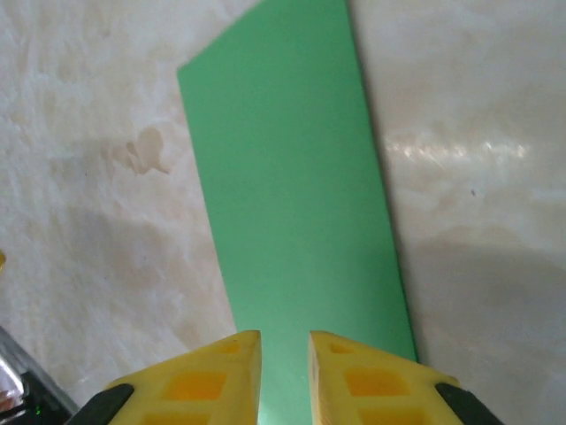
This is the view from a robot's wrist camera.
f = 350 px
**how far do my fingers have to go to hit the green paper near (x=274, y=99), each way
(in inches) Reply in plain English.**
Looks like 0.1 inches to the left, 2.1 inches up and 3.2 inches forward.

